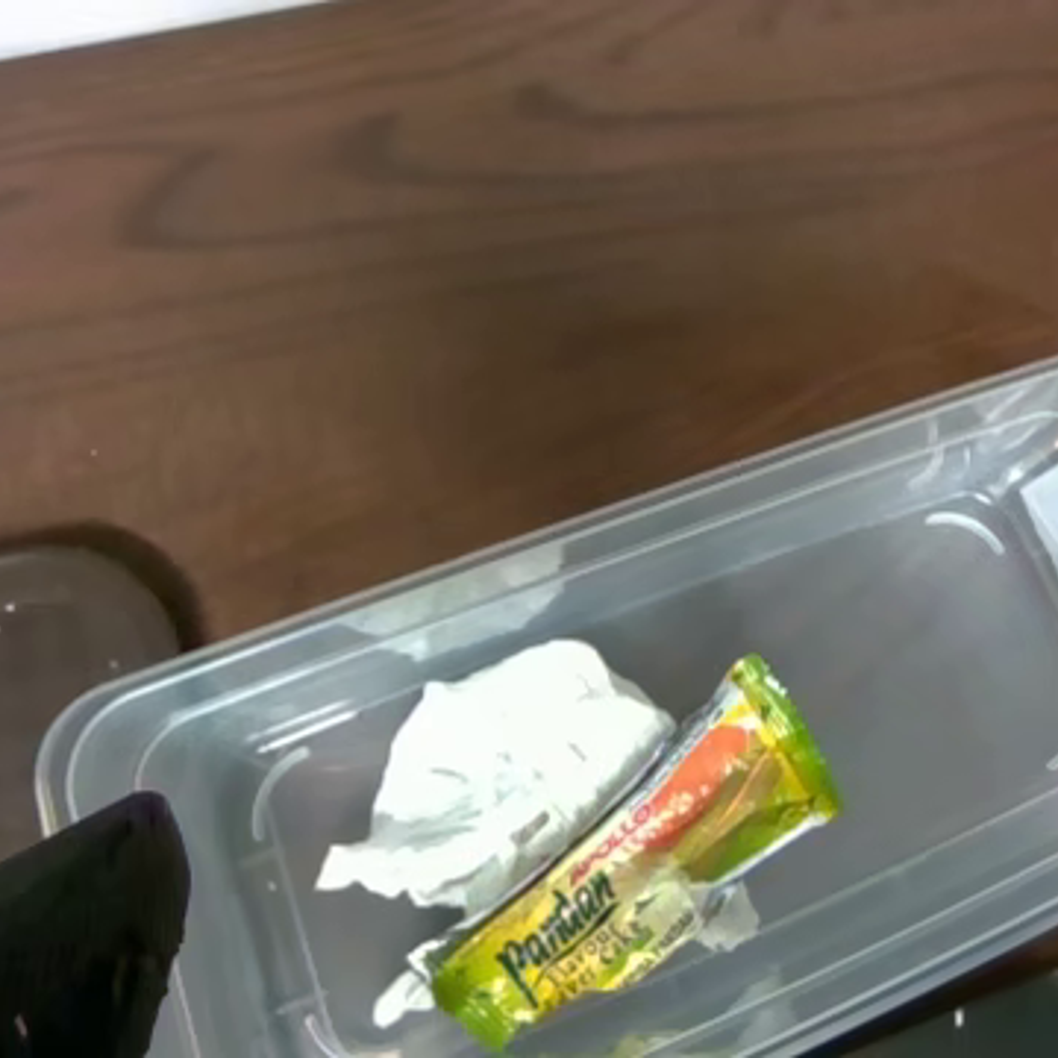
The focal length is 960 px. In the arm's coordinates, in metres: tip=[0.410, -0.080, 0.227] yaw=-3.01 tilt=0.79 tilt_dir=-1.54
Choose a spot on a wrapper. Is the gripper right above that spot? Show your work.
Wrapper: at (645, 856)
Going straight down, the gripper lands at: (570, 876)
Offset right in the picture ≈ 0.022 m
Offset up in the picture ≈ 0.006 m
Picture right, in the arm's axes = (cos(yaw), sin(yaw)) = (cos(-3.01), sin(-3.01)) = (-0.991, -0.131)
Picture up, in the arm's axes = (-sin(yaw), cos(yaw)) = (0.131, -0.991)
Move = offset right × picture right + offset up × picture up = 0.022 × (-0.991, -0.131) + 0.006 × (0.131, -0.991) = (-0.021, -0.009) m
Target = tip + move = (0.410, -0.080) + (-0.021, -0.009) = (0.389, -0.089) m
Length of the move = √((-0.021)² + (-0.009)²) = 0.023 m
Lined up (within 0.02 m)? 0.023 ≥ 0.02, so no
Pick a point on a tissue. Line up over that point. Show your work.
Tissue: at (501, 771)
Going straight down, the gripper lands at: (570, 876)
Offset right in the picture ≈ -0.021 m
Offset up in the picture ≈ 0.030 m
Picture right, in the arm's axes = (cos(yaw), sin(yaw)) = (cos(-3.01), sin(-3.01)) = (-0.991, -0.131)
Picture up, in the arm's axes = (-sin(yaw), cos(yaw)) = (0.131, -0.991)
Move = offset right × picture right + offset up × picture up = -0.021 × (-0.991, -0.131) + 0.030 × (0.131, -0.991) = (0.025, -0.027) m
Target = tip + move = (0.410, -0.080) + (0.025, -0.027) = (0.435, -0.107) m
Length of the move = √(0.025² + (-0.027)²) = 0.037 m
Already lined up (within 0.02 m)? 0.037 ≥ 0.02, so no
